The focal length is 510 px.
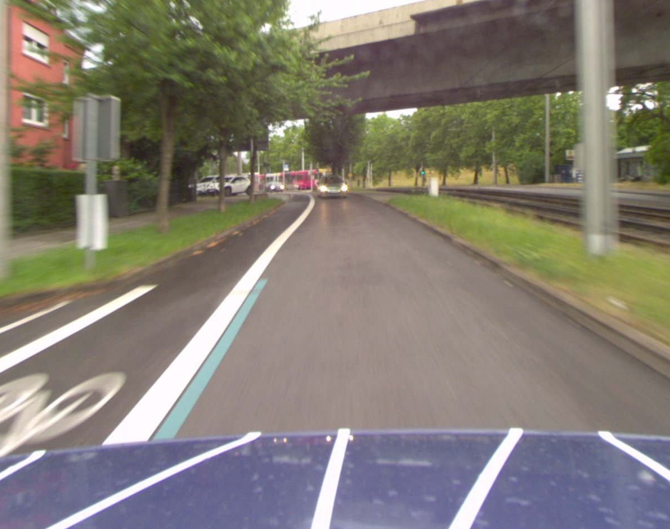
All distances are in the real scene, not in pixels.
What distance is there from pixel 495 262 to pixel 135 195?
1552 centimetres

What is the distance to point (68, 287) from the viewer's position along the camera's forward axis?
24.7ft

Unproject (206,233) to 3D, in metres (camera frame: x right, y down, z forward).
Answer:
(-3.21, -0.84, 12.94)

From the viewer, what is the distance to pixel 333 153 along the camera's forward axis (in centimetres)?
4855

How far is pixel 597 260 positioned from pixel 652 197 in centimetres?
2783

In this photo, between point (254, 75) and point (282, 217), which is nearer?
point (254, 75)

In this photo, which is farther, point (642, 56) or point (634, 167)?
point (634, 167)

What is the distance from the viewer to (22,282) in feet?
24.1

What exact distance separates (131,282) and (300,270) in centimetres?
268

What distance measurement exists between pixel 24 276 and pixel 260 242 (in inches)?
225

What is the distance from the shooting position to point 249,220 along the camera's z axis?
1652 cm

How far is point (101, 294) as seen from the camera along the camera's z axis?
7352mm

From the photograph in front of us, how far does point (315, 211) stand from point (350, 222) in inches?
180

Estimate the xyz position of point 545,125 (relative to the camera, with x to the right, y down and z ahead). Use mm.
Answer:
(24121, -15846, 55860)

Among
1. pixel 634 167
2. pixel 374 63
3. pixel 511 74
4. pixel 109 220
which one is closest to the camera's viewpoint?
pixel 109 220

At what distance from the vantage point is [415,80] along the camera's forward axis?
28.6m

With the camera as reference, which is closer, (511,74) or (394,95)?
(511,74)

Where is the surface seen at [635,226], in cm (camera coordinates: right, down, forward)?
(820, -106, 1372)

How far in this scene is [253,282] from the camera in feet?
26.5

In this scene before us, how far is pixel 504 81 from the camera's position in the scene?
1029 inches

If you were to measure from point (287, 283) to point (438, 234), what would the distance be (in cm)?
568

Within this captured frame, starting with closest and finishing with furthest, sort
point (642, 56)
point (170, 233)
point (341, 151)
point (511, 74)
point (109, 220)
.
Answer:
1. point (170, 233)
2. point (109, 220)
3. point (642, 56)
4. point (511, 74)
5. point (341, 151)

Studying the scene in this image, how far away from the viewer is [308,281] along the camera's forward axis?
8.02 meters
